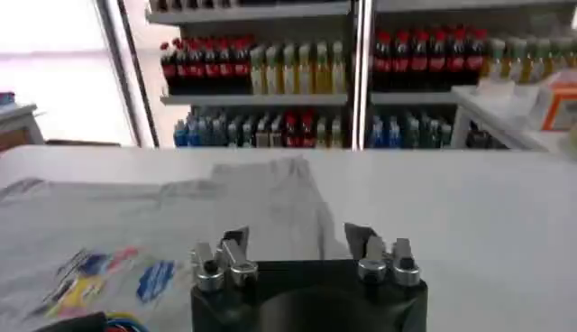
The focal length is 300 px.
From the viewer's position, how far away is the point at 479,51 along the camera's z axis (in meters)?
1.173

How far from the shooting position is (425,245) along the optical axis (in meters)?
0.362

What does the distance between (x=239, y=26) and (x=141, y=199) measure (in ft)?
4.321

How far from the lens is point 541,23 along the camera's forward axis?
135.4 centimetres

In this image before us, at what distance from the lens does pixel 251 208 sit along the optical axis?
0.447 metres

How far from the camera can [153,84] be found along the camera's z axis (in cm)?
207.8

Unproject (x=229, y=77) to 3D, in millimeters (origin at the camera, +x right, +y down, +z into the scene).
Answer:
(-289, -438, 1383)

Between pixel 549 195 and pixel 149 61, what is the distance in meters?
2.212

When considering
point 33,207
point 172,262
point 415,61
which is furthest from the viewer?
point 415,61

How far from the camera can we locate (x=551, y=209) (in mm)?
416

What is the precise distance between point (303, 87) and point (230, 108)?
487mm

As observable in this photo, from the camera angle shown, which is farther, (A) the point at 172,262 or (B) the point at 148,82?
(B) the point at 148,82

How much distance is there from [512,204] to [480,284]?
0.621 ft

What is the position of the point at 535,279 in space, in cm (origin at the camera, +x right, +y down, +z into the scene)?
(25.7, 11.3, 31.0)

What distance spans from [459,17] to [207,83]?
3.974ft

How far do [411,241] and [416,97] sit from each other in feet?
3.368

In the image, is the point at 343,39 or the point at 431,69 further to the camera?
the point at 343,39

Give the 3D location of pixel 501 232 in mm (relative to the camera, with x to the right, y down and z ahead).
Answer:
(268, 77, 377)

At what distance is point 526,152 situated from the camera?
581mm

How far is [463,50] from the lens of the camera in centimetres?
118.1

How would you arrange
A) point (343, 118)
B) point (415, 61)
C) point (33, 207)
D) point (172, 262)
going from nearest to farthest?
point (172, 262)
point (33, 207)
point (415, 61)
point (343, 118)

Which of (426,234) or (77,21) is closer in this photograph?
(426,234)

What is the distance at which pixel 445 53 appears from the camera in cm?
119.5
